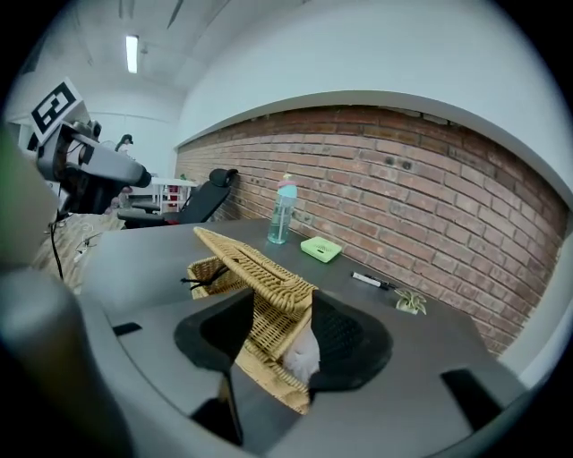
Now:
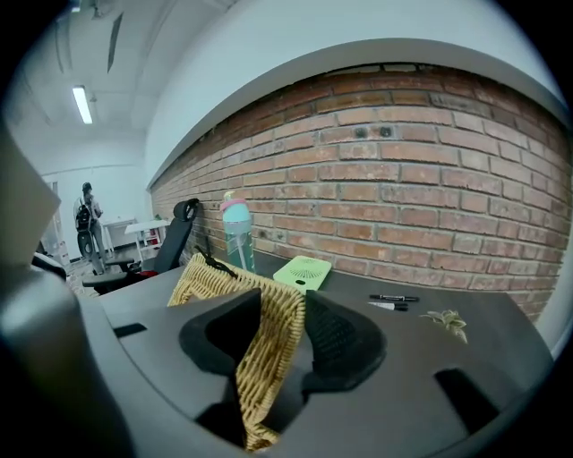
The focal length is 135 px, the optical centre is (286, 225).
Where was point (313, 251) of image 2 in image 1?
[330, 236]
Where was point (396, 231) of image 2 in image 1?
[393, 236]
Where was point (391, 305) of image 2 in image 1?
[376, 283]
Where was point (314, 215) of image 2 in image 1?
[339, 209]
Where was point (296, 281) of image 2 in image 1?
[317, 250]
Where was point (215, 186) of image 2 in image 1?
[258, 164]
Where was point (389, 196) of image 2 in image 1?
[396, 210]
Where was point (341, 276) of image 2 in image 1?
[345, 259]
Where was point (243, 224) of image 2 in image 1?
[292, 200]
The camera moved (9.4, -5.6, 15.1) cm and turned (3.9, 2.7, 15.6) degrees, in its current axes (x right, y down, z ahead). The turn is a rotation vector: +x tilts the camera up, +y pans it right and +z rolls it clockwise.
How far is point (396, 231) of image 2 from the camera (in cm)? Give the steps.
In image 1: (393, 236)
Lens distortion: too large to triangulate
Depth: about 32.9 cm
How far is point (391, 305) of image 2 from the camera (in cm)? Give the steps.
In image 1: (376, 283)
Lens distortion: too large to triangulate
Depth: about 24.6 cm
